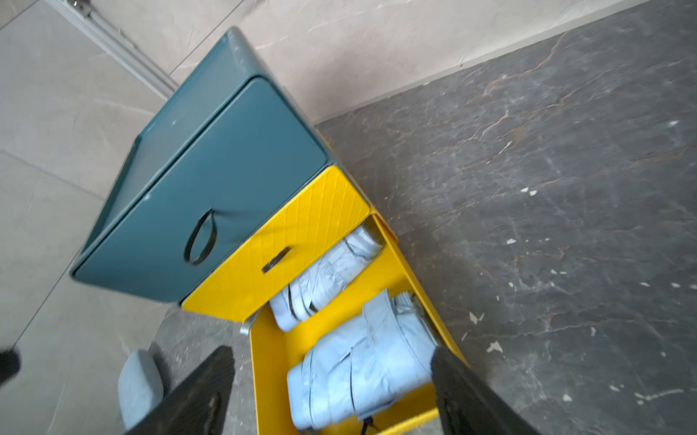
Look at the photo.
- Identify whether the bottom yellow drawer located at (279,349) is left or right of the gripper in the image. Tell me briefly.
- Should be left.
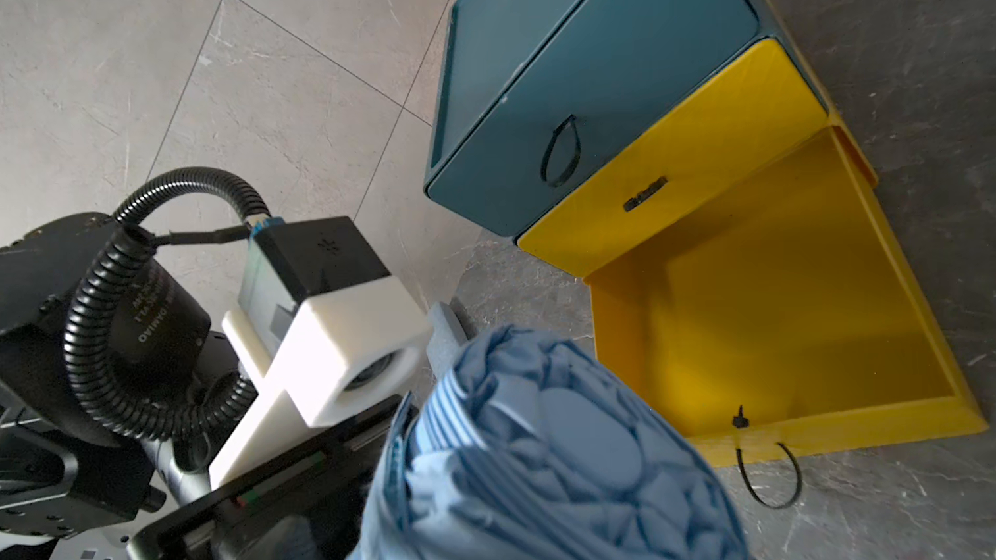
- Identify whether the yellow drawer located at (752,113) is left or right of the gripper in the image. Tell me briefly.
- Should be right.
